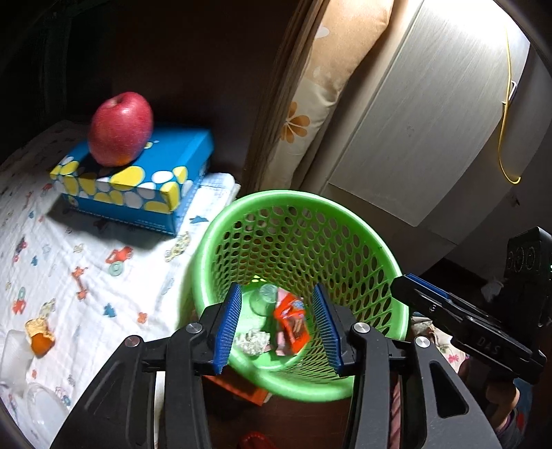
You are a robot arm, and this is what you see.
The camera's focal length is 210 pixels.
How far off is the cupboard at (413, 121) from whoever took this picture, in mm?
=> about 386 mm
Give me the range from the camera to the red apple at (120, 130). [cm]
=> about 15.6 cm
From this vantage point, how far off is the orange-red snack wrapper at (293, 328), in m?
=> about 0.374 m
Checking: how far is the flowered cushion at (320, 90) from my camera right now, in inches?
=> about 18.0 in
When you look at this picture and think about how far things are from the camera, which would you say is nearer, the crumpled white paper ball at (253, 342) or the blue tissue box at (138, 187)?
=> the blue tissue box
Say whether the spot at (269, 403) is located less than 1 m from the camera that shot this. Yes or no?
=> yes
